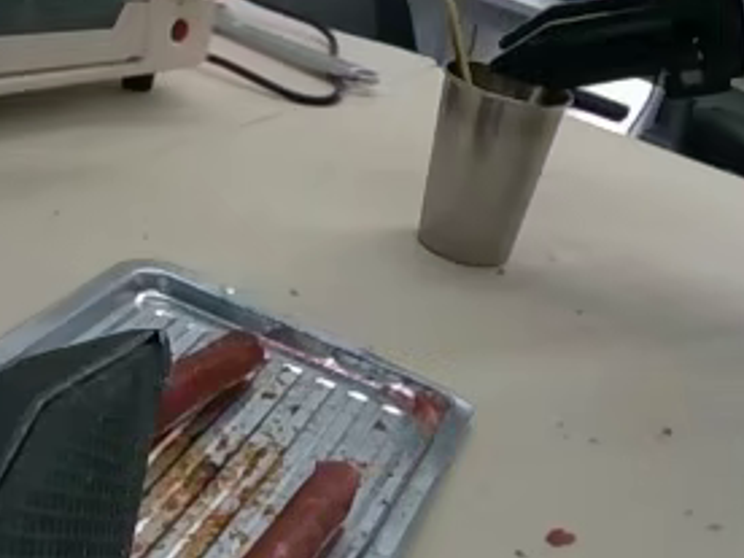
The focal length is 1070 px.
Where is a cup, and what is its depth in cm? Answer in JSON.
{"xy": [500, 122], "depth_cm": 48.1}
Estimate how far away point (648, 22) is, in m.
0.46
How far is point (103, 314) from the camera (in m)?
0.38
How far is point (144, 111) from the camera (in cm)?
60.6
